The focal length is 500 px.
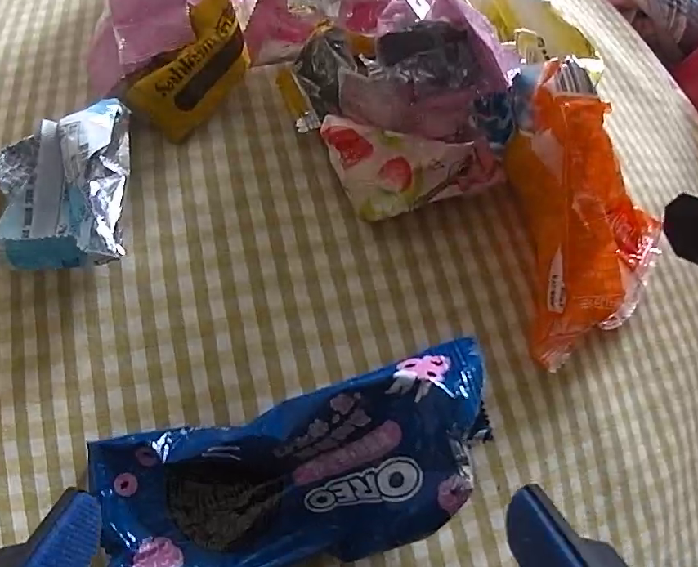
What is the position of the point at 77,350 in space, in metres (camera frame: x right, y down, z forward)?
(-0.095, 0.021, 0.157)

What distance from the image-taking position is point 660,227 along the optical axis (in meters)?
0.23

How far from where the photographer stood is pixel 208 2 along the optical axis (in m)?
0.18

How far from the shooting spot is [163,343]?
166 mm

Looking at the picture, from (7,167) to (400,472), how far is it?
0.589ft

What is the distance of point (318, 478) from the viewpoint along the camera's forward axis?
0.14 m

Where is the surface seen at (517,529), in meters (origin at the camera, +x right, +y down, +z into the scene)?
(0.041, 0.055, 0.102)

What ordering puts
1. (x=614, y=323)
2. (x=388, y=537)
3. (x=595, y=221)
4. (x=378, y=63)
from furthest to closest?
(x=614, y=323), (x=595, y=221), (x=378, y=63), (x=388, y=537)

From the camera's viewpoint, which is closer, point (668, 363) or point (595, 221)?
point (595, 221)

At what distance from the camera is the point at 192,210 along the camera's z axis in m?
0.19

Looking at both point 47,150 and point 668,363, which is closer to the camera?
point 47,150

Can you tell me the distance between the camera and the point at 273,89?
0.740 feet

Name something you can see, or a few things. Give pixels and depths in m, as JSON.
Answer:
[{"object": "blue Oreo wrapper", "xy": [292, 490], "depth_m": 0.142}]

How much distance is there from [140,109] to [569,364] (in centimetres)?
21.1

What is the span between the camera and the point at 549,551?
8.6cm

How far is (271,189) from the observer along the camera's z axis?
20.1 cm

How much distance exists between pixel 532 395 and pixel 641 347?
0.07 m

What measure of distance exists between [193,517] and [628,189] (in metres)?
0.27
